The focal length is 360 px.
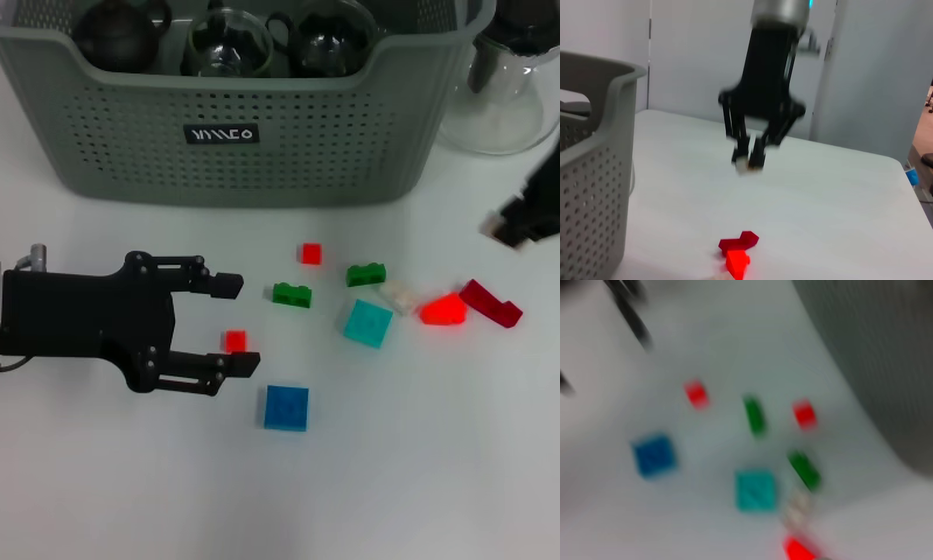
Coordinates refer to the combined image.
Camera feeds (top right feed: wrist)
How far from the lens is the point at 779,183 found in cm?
57.9

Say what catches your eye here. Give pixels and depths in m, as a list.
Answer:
- bin wall [594, 175]: 0.261 m

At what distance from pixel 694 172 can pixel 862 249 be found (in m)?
0.276

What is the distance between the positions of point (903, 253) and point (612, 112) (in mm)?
379

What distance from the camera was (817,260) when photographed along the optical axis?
407mm

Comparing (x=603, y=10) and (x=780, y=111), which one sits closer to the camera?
(x=780, y=111)

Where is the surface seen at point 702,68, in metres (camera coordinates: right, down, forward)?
(-0.101, -0.164, 0.828)

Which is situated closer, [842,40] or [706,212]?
[706,212]

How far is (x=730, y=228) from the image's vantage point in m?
0.443

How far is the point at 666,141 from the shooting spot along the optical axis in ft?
2.255

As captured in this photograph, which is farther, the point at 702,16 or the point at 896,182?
the point at 702,16

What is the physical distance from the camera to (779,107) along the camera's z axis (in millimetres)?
317

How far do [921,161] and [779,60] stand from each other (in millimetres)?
2973

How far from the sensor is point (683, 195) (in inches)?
19.85

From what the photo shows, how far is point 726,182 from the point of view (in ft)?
1.832

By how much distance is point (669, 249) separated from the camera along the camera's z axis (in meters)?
0.389

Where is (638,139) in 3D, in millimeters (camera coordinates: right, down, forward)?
(-205, -1, 677)

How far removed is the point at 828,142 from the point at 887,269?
473 millimetres
